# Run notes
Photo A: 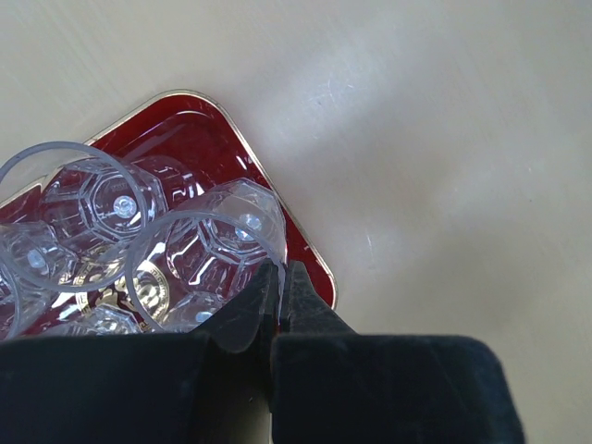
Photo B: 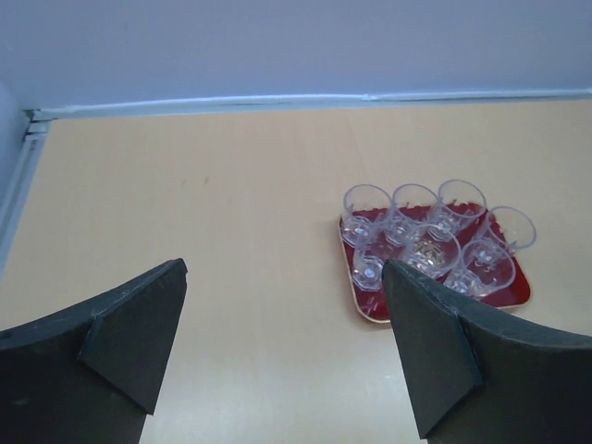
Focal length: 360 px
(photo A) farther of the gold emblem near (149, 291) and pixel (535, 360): Pixel (535, 360).
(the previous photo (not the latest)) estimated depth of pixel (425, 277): 250 mm.
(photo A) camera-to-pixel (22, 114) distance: 203 mm.
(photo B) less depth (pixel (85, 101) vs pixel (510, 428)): Pixel (510, 428).
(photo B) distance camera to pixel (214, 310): 437 mm.
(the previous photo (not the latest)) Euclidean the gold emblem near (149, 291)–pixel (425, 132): 198 mm.
